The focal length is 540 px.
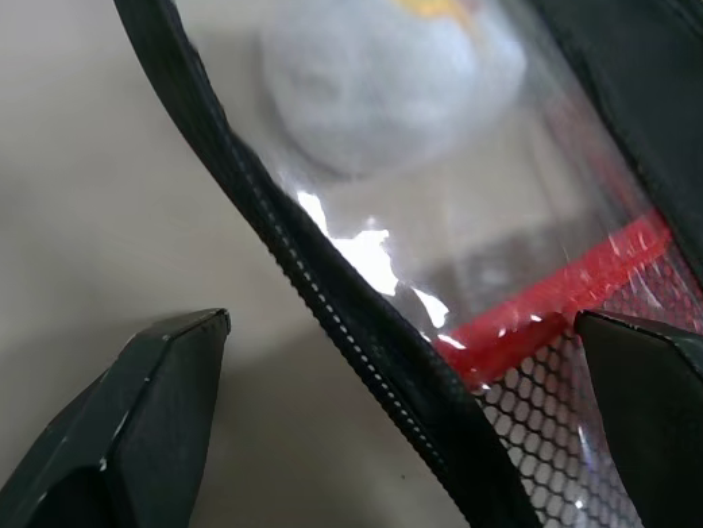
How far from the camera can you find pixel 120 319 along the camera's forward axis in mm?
95

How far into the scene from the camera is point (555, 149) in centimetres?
15.0

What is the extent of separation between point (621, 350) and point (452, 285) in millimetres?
38

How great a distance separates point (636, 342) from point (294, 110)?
0.076 metres

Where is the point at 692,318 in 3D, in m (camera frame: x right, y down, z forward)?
(0.085, 0.014, 0.131)

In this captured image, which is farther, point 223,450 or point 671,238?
point 671,238

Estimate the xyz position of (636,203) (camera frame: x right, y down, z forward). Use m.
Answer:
(0.080, -0.017, 0.149)

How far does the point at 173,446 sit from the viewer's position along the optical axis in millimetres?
72

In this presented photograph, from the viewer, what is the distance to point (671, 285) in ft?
0.436

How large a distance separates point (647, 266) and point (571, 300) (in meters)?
0.036

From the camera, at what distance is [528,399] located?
9.9cm

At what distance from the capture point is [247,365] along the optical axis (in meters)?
0.099

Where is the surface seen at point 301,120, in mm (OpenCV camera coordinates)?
(-10, -29, 110)

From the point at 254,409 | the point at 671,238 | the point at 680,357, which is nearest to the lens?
the point at 680,357

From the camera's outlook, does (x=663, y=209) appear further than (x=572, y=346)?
Yes

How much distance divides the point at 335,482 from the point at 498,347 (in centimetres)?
3.9

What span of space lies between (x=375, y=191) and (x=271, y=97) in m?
0.030

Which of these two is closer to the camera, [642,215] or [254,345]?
[254,345]

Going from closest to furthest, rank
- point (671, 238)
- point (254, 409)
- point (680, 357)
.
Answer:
point (680, 357), point (254, 409), point (671, 238)

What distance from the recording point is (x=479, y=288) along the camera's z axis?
117mm

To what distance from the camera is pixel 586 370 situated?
0.102 m

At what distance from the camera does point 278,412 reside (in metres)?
0.097
